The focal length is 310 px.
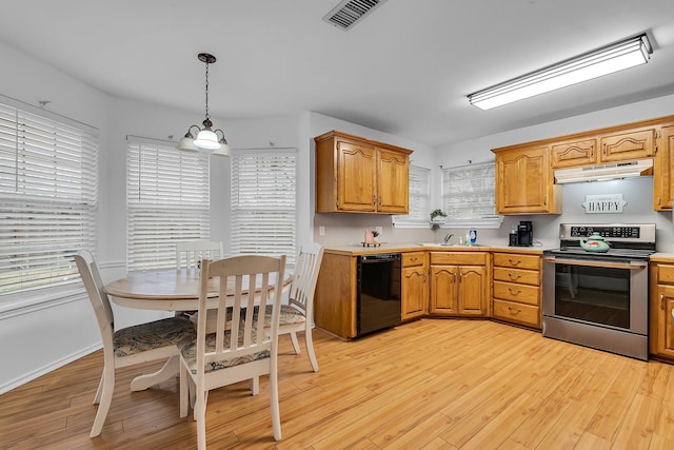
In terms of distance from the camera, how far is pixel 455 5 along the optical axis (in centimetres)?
197

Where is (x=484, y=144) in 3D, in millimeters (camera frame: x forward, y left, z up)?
(4699, -2215, 1198)

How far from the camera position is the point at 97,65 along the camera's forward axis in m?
2.71

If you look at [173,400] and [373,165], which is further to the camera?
[373,165]

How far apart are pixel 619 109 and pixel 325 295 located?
3.89 meters

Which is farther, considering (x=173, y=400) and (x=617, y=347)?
(x=617, y=347)

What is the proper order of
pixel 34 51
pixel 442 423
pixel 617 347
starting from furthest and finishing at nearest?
pixel 617 347
pixel 34 51
pixel 442 423

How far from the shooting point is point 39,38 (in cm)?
233

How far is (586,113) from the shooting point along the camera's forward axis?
3727mm

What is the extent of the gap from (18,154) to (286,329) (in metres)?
2.58

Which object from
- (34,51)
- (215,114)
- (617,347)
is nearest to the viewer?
(34,51)

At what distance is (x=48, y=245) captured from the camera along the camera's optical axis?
2.75 m

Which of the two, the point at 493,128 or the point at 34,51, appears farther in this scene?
the point at 493,128

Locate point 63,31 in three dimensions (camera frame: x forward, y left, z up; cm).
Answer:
(224, 195, 138)

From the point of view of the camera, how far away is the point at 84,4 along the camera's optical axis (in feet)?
6.47

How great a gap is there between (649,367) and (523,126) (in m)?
2.99

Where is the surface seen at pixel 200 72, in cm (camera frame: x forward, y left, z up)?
(281, 122, 137)

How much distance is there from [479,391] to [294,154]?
10.1 feet

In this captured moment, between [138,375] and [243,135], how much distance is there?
9.21 feet

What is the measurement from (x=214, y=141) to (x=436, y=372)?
8.47ft

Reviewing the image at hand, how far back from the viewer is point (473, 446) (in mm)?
1732

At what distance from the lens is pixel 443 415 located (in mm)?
2018

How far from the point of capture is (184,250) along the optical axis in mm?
3080
